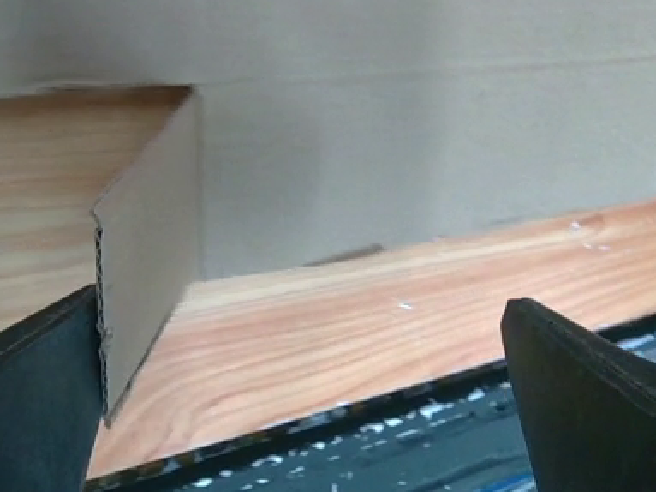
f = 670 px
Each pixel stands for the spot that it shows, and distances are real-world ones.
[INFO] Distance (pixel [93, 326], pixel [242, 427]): 10.6 cm
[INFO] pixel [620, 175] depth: 26.5 cm
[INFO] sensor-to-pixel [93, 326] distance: 13.4 cm
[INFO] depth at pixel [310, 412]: 24.1 cm
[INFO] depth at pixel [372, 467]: 27.3 cm
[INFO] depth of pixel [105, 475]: 21.3 cm
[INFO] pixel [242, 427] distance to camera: 22.8 cm
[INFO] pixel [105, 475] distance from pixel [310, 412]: 7.2 cm
